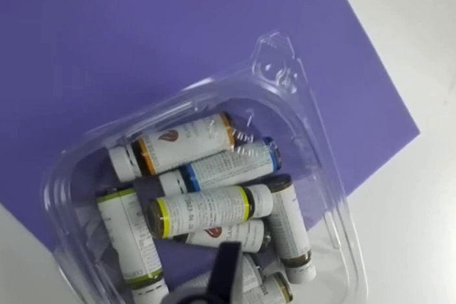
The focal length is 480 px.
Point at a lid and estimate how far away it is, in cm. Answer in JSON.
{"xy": [122, 159], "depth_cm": 27.8}
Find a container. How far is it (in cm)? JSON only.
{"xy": [258, 92], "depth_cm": 32.6}
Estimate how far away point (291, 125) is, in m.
0.340
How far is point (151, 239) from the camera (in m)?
0.298
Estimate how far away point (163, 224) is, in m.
0.278
